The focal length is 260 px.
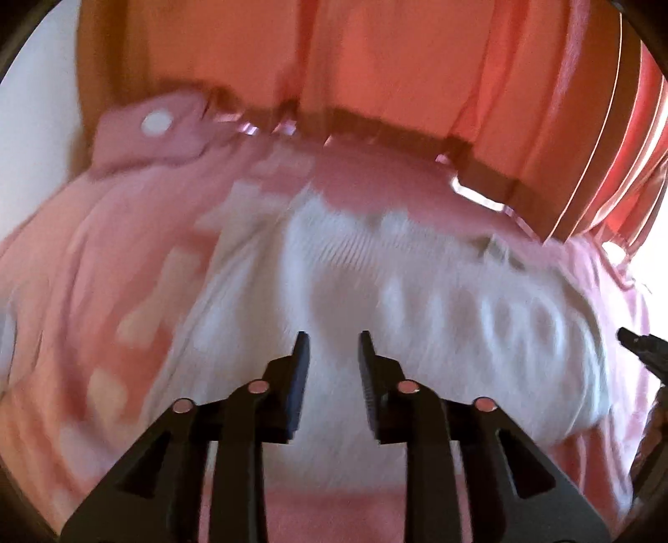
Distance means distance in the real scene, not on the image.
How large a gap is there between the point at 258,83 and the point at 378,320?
16.59 inches

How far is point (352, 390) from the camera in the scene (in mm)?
172

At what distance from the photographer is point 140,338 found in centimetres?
16.9

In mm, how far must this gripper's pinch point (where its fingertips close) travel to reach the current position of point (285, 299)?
79

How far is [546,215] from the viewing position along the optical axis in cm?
36.0

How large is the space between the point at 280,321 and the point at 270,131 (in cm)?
41.5

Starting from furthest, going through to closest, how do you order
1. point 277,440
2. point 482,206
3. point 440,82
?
1. point 482,206
2. point 440,82
3. point 277,440

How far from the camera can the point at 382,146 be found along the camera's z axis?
1.497ft

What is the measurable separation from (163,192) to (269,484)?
0.358 meters

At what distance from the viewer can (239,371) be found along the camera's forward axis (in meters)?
0.162

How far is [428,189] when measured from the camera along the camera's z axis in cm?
41.6

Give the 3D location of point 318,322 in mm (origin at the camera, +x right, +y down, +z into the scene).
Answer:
(-11, 38, 198)

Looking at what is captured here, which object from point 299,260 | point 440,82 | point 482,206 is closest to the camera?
point 299,260

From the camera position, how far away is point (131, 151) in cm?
29.3

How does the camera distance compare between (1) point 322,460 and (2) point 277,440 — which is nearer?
(2) point 277,440

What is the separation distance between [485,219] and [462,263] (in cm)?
21.4

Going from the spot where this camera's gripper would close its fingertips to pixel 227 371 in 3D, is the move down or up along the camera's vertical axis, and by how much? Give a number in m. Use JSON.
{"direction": "down", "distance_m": 0.034}

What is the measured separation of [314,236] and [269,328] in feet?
0.345

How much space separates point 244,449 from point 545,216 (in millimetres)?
558

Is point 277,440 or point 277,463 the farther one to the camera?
point 277,463

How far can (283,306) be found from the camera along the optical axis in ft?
0.637

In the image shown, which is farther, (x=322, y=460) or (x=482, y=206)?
(x=482, y=206)

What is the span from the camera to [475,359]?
0.192 metres

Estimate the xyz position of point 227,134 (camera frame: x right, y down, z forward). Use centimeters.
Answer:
(-20.1, -26.6, 41.2)

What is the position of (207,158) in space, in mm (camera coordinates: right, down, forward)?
(-206, -189, 360)

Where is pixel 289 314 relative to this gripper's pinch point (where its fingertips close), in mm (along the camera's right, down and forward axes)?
(-32, -4, 62)

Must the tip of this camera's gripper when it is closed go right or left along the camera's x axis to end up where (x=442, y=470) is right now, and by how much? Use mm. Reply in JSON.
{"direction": "right", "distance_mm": 26}
